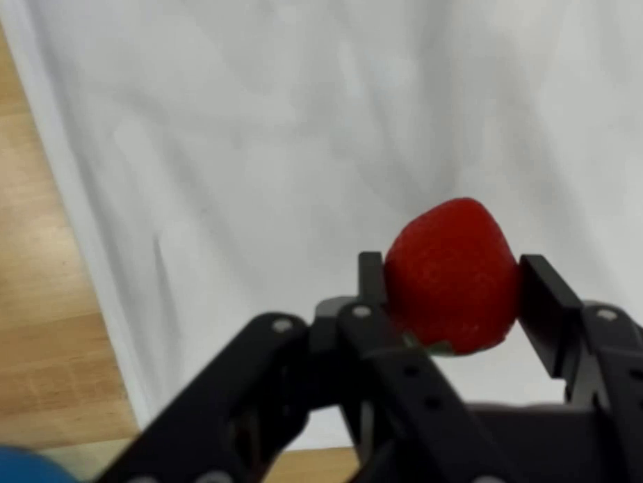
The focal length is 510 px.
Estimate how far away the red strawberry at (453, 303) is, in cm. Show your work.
Physical size ≈ 4.6 cm
Edge pixels: (406, 226), (482, 351)
Size in pixels = √((482 − 406)² + (351 − 226)²) = 146 px
Depth = focal length × physical size ÷ size in pixels = 510 × 4.6 ÷ 146 = 16.1 cm
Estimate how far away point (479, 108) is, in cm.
20.0
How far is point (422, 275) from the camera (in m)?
0.156
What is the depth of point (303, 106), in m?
0.202
